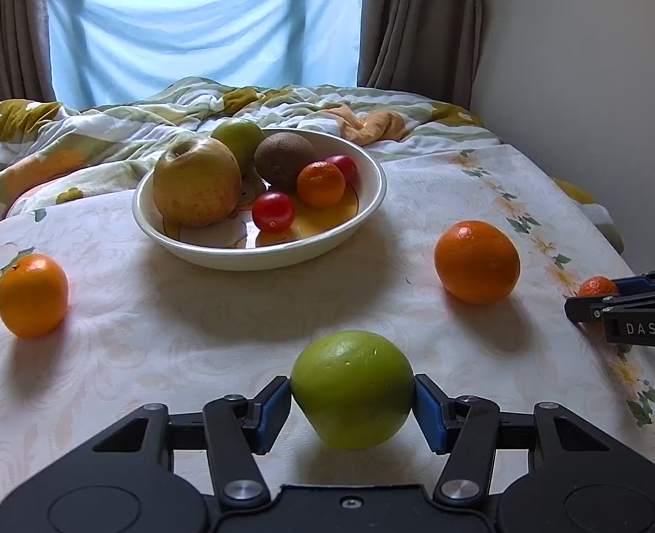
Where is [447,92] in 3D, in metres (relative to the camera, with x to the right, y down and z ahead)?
(0.474, -0.723, 1.334)

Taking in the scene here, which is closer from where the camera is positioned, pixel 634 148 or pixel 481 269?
pixel 481 269

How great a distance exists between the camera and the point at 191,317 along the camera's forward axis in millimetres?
213

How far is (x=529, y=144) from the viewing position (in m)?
0.977

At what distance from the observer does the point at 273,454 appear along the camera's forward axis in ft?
0.507

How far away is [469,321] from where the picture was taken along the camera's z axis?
218mm

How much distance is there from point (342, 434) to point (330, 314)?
101mm

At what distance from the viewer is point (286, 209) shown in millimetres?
255

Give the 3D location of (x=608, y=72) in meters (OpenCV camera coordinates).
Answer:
(0.661, -0.497, 0.601)

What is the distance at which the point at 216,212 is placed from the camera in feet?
0.840

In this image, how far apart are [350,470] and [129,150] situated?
0.877 metres

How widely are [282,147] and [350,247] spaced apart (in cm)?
10.4

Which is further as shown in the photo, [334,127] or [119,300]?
[334,127]

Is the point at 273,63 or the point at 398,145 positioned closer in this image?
the point at 398,145

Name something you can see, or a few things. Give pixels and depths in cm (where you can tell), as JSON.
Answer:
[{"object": "yellow apple", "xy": [197, 183], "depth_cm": 23.9}, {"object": "smaller orange", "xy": [33, 295]}, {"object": "green apple", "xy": [352, 387], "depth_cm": 12.0}, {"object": "crumpled floral quilt", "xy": [106, 124], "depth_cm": 75.1}, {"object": "white bowl", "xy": [366, 203]}, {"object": "kiwi", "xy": [285, 159], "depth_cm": 28.8}]

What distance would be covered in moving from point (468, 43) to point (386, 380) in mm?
1440

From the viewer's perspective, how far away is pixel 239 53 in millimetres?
1275

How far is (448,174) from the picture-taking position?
36.4 cm
